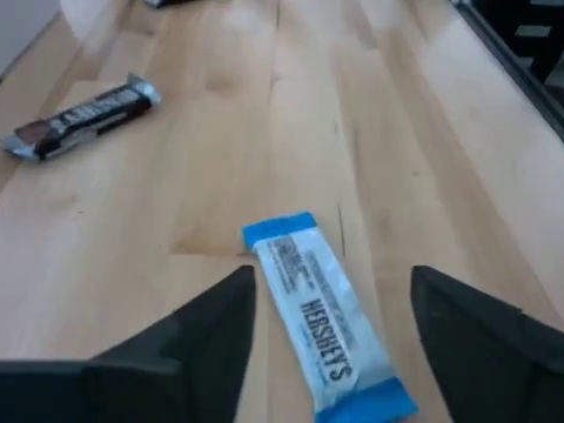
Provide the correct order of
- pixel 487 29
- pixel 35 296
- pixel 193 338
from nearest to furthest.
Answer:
pixel 193 338 → pixel 35 296 → pixel 487 29

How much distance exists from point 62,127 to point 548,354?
0.764 feet

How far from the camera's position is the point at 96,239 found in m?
0.17

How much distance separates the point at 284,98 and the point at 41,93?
15.5 centimetres

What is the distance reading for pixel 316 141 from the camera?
22.5 centimetres

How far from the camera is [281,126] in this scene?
0.23m

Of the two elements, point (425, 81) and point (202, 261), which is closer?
point (202, 261)

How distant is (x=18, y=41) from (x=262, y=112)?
7.18 inches

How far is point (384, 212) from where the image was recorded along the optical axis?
18.9 centimetres

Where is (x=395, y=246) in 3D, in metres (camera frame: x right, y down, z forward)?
(0.053, 0.016, 0.175)

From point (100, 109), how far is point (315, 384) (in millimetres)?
190

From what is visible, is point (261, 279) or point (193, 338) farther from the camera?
point (261, 279)

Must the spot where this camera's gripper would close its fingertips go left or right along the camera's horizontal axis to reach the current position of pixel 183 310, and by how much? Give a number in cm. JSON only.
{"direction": "left", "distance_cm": 3.5}

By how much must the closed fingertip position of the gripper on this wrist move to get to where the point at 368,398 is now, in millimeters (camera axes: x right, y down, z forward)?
(13, 42, 16)

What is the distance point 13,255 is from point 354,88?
0.720 ft

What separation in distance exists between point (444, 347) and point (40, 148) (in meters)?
0.21

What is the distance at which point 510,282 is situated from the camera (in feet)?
0.54

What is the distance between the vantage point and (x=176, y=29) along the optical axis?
12.45 inches

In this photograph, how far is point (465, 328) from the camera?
75mm

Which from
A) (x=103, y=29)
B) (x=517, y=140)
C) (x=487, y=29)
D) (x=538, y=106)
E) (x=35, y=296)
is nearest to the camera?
(x=35, y=296)

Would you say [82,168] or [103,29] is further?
[103,29]

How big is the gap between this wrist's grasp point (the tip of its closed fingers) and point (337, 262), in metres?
0.05

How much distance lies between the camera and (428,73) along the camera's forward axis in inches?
11.22

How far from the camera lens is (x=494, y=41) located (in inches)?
12.86

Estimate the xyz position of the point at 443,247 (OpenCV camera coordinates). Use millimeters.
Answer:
(76, 17, 175)

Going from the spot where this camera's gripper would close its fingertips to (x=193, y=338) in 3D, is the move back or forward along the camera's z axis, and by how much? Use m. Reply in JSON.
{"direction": "back", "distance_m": 0.043}

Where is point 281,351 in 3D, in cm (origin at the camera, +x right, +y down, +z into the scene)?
(0.0, 5.2, 14.1)
